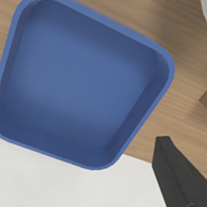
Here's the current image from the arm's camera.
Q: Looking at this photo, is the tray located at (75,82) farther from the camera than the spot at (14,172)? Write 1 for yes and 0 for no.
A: 0
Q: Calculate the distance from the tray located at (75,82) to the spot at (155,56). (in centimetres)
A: approx 9.1 cm
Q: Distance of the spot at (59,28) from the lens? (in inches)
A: Its depth is about 8.2 in.
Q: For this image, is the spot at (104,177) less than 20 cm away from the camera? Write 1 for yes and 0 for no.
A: 0
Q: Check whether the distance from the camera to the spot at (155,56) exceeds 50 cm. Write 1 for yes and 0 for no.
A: 0
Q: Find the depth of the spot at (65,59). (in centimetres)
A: Somewhere near 22.3 cm.
